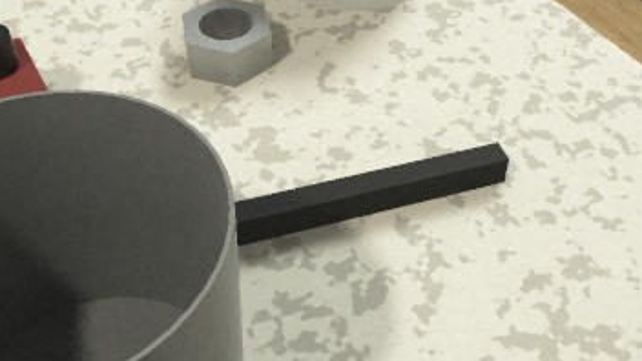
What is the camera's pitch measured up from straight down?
Roughly 42 degrees.

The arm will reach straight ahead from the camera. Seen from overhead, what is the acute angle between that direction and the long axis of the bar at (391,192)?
Roughly 73 degrees.

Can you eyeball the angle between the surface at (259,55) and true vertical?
Roughly 0 degrees.

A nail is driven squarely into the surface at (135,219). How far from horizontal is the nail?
Roughly 2 degrees.

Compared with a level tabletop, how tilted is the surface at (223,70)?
Roughly 90 degrees.

